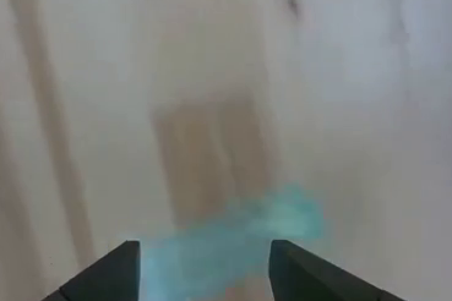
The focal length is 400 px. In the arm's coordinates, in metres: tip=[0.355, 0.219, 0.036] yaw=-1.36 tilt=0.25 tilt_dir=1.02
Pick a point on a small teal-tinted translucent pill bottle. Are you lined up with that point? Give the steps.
Small teal-tinted translucent pill bottle: pixel (226, 248)
Spot straight below the gripper: (217, 213)
Error right in the image ≈ 0.003 m
Error up in the image ≈ -0.014 m
Image right, in the arm's axes = (cos(yaw), sin(yaw)) = (cos(-1.36), sin(-1.36)) = (0.209, -0.978)
Image up, in the arm's axes = (-sin(yaw), cos(yaw)) = (0.978, 0.209)
Move = error right × image right + error up × image up = 0.003 × (0.209, -0.978) + (-0.014) × (0.978, 0.209) = (-0.013, -0.006) m
New position = tip + move = (0.355, 0.219) + (-0.013, -0.006) = (0.342, 0.213) m
Length of the move = √((-0.013)² + (-0.006)²) = 0.014 m
Lined up (within 0.02 m)? 0.014 < 0.02, so yes
